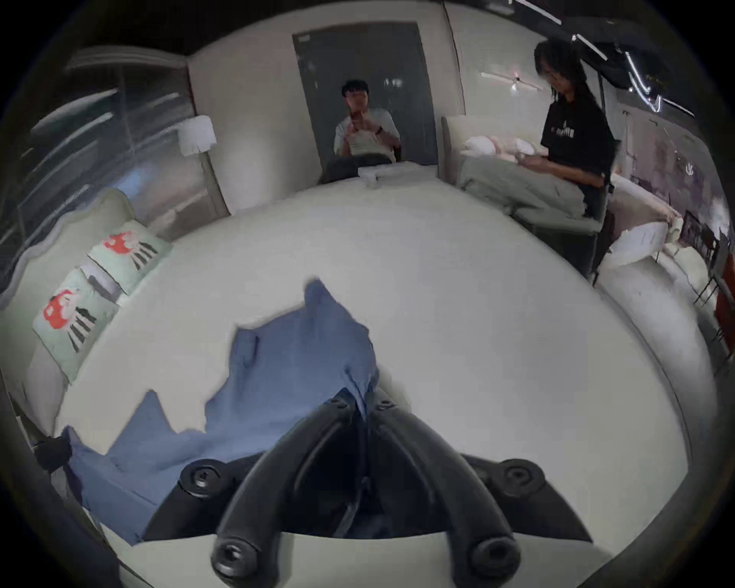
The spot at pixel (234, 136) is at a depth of 1.80 m.
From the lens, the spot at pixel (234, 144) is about 1.86 m away.
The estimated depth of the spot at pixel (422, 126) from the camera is 2.04 m.
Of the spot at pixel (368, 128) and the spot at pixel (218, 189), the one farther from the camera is the spot at pixel (218, 189).
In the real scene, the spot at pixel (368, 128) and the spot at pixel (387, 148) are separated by 0.21 m, point to point.
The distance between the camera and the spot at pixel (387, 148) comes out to 1.34 m.
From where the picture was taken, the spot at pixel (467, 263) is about 0.33 m away.
